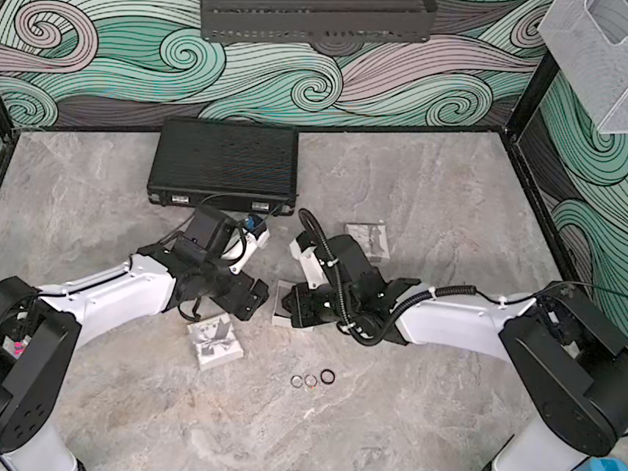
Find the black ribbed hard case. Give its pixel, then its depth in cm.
(255, 152), 111.0 cm
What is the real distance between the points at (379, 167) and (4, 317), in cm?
87.5
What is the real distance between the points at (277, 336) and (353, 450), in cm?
20.9
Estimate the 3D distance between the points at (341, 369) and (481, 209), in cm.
46.7
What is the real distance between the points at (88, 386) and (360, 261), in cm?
48.5
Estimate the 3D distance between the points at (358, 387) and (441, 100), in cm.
69.0
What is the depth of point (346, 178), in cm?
114.9
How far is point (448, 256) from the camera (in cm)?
102.1
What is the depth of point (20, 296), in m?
0.49
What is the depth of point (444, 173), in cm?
116.3
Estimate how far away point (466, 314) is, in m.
0.56
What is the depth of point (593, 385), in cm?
46.8
